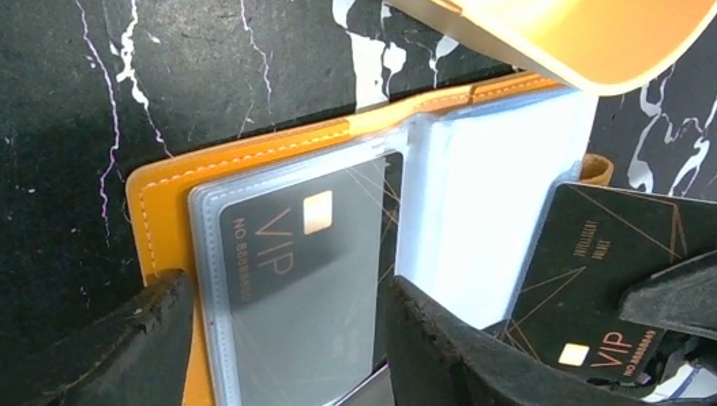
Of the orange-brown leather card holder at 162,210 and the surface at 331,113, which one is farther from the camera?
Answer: the surface at 331,113
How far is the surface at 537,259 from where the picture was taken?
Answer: 21.3cm
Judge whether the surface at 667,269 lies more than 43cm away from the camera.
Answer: nope
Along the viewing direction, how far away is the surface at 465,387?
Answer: 8.1cm
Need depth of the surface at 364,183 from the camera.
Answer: 15.5cm
